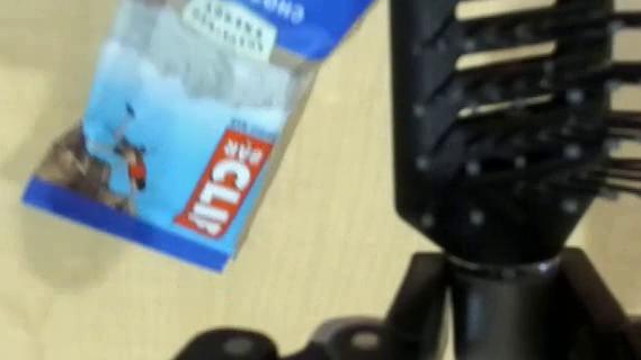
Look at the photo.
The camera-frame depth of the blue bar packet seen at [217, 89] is 10.7 inches.
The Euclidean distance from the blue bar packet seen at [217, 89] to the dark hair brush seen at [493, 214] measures 5.8 inches.
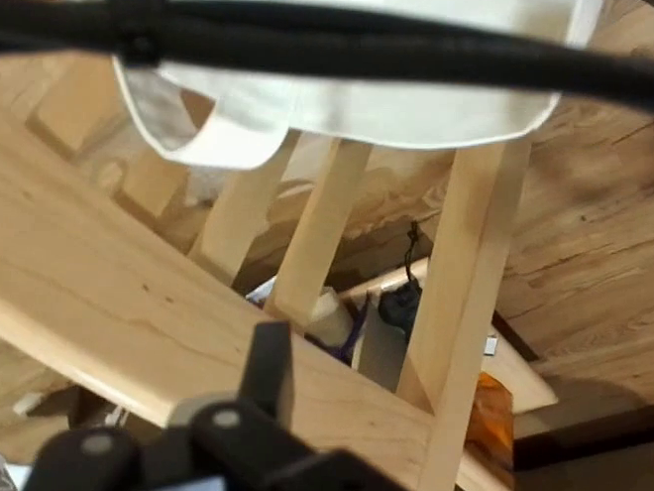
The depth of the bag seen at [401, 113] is 12.0 inches.
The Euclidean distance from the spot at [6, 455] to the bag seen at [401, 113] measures 114.4 inches.
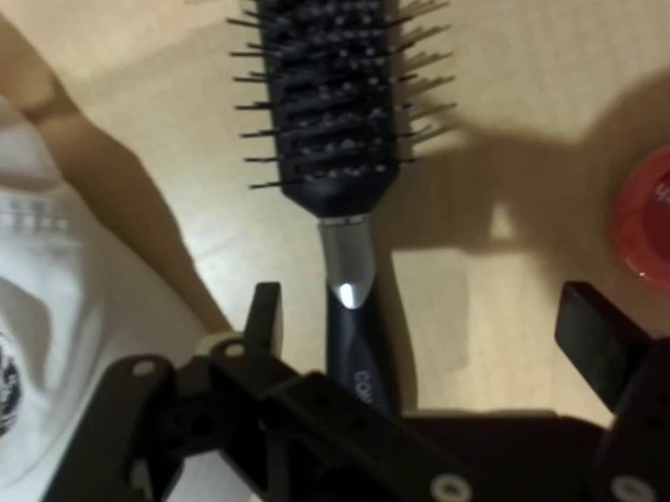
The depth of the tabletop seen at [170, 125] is 7.9 inches.
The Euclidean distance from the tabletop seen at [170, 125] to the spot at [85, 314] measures 3.1 inches.
